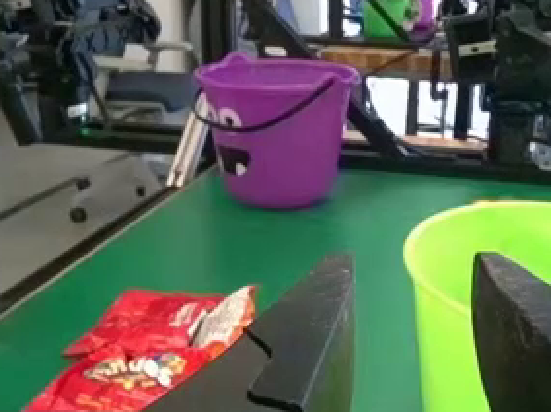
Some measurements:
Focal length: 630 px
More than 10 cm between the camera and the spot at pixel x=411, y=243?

Yep.

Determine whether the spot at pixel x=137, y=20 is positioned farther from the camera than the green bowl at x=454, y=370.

Yep.

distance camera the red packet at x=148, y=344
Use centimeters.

Around 40.3 cm.

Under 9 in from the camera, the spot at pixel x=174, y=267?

Nope.

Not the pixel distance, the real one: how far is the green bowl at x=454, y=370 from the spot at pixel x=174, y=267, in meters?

Around 0.325 m.

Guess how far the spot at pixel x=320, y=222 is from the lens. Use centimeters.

Around 62.3 cm.

